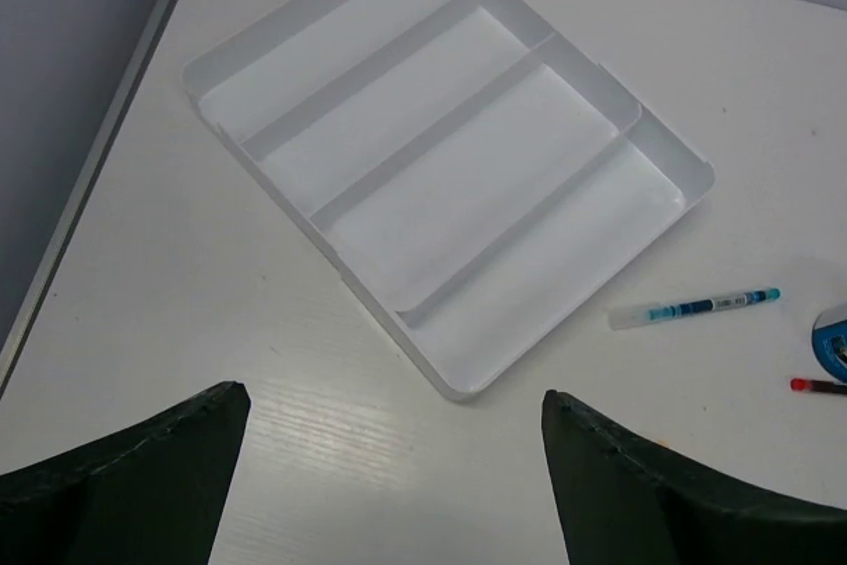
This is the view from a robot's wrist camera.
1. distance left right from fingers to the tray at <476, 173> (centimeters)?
5.5 centimeters to the right, roughly.
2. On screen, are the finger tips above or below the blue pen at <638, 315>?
In the image, the finger tips are below the blue pen at <638, 315>.
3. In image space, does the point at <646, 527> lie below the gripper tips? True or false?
True.
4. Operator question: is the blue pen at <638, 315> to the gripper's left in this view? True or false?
false
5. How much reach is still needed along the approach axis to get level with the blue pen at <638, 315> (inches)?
Approx. 7.9 inches.
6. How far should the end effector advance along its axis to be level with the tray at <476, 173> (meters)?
The tray at <476, 173>: 0.303 meters.
